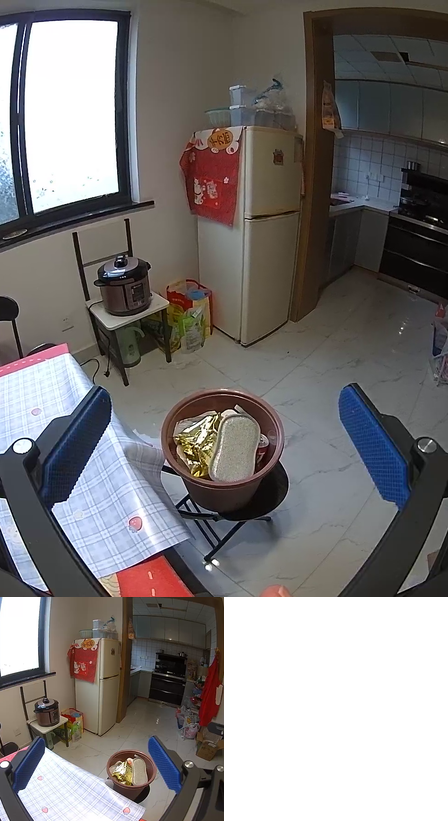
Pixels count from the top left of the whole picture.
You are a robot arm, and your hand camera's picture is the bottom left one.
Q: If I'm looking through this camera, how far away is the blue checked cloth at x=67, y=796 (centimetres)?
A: It's 39.2 centimetres away.
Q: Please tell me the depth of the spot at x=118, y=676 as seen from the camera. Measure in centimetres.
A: The spot at x=118, y=676 sits about 188.6 centimetres away.
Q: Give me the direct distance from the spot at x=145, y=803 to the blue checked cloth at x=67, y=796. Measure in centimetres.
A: Looks like 96.1 centimetres.
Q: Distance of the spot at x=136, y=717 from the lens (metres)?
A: Approximately 2.558 metres.
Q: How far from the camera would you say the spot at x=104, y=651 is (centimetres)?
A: The depth is 140.9 centimetres.
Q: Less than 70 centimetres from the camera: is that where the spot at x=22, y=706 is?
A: no
